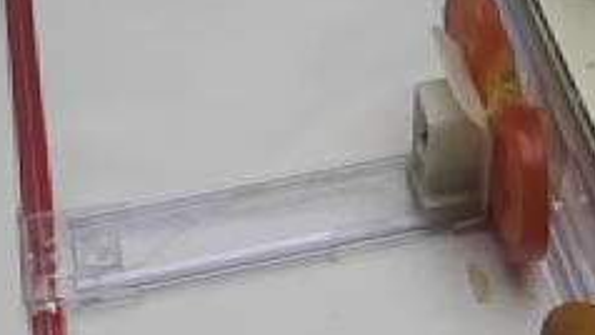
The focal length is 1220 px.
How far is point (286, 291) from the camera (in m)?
0.395
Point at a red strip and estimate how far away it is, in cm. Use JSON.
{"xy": [48, 326], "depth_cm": 39.4}
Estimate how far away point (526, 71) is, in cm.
42.6
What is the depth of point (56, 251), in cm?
41.1
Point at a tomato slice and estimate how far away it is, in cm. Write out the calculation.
Pixel: (521, 131)
Edges: (520, 103), (520, 266)
Size in pixels = 266 − 103 = 163 px
True size ≈ 4.8 cm
Distance = focal length × true size ÷ size in pixels = 1220 × 4.8 ÷ 163 = 35.9 cm
